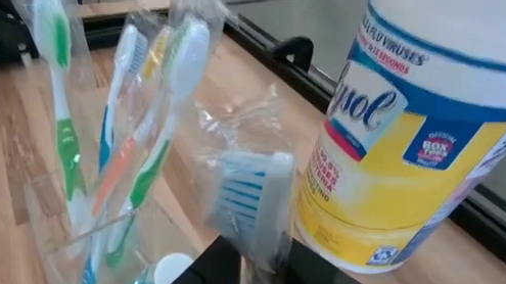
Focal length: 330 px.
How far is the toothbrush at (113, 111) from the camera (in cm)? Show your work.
True size ≈ 8.9 cm
Edges: (99, 163), (137, 29)
Size in the image = sqrt((137 - 99)^2 + (163 - 29)^2) = 139 px
Distance = focal length * true size / size in the image = 330 * 8.9 / 139 = 21.1 cm
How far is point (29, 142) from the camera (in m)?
0.344
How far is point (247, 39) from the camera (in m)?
0.526
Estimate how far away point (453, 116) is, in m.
0.158
